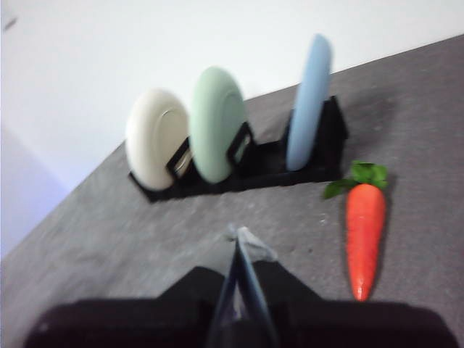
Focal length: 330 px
<question>Measured only along the gripper's pointing direction, how far away from the fingertips is the carrot at (x=364, y=238), in cm? Tell me briefly.</question>
<answer>Looks like 18.3 cm.</answer>
<question>The carrot at (x=364, y=238), relative to the gripper: left side or right side? Tell me briefly.</question>
<answer>I'm going with right.</answer>
<question>In the eye-in-hand camera, how far vertically is the carrot at (x=364, y=238) from the gripper's approach line, in cm? Tell me briefly.</question>
<answer>Estimate: 11.8 cm down.</answer>
